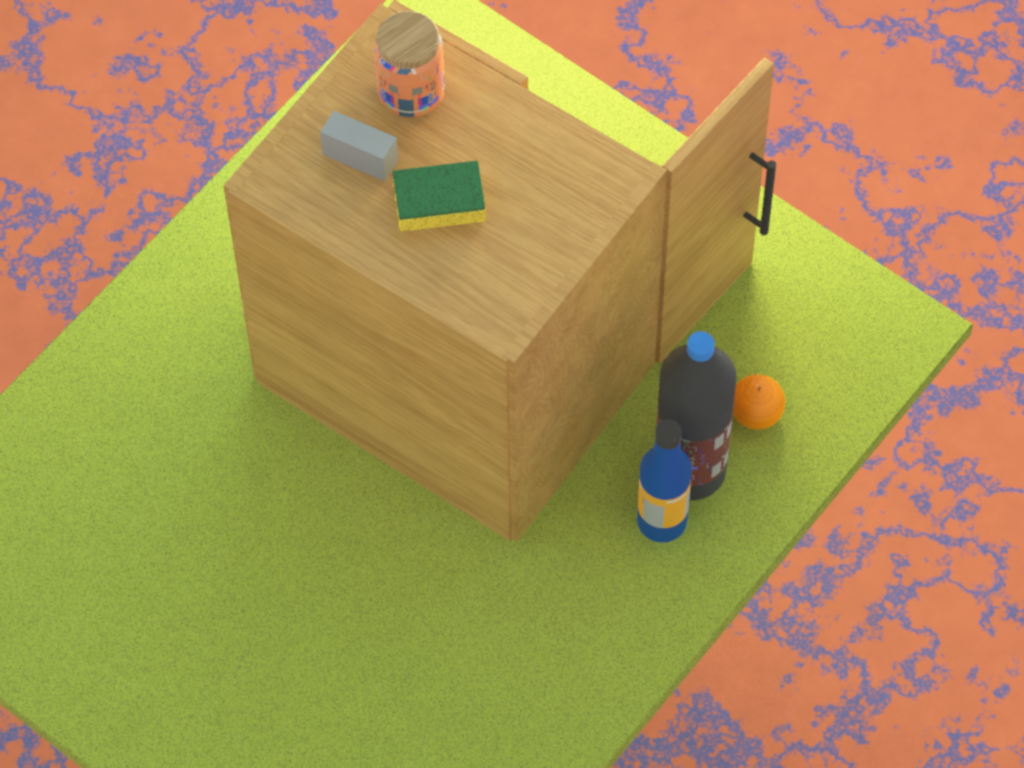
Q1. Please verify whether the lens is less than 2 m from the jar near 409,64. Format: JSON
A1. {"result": false}

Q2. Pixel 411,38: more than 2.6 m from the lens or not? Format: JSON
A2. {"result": true}

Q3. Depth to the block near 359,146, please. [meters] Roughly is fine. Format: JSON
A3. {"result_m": 3.6}

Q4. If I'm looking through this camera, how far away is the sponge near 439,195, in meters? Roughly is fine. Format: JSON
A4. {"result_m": 3.6}

